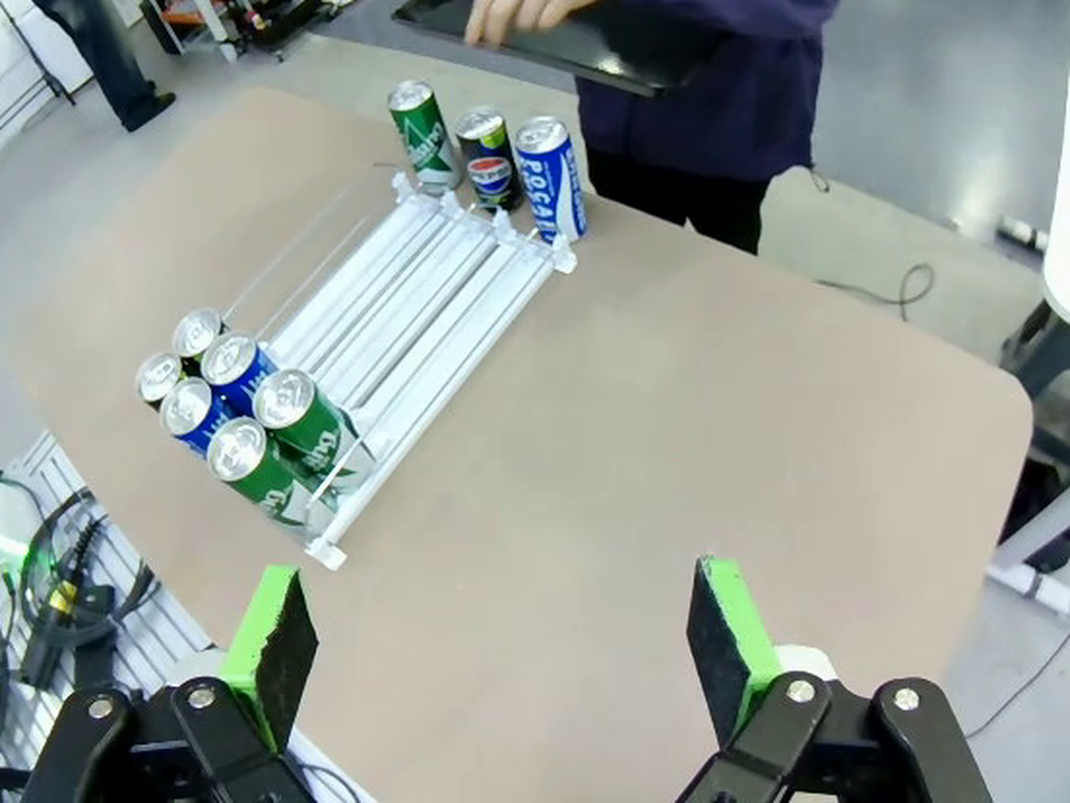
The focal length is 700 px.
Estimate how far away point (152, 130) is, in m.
2.732
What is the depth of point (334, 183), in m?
0.855
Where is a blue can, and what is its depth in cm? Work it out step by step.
Position in the image: (543, 142)
Endpoints: (526, 186), (579, 172)
Size in pixels = sqrt((579 - 526)^2 + (186 - 172)^2) = 55 px
Actual size ≈ 5.2 cm
Distance from the camera = focal length * actual size / size in pixels = 700 * 5.2 / 55 = 66.2 cm
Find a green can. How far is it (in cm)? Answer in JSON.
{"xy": [413, 105], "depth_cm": 70.0}
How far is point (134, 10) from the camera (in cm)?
346.4
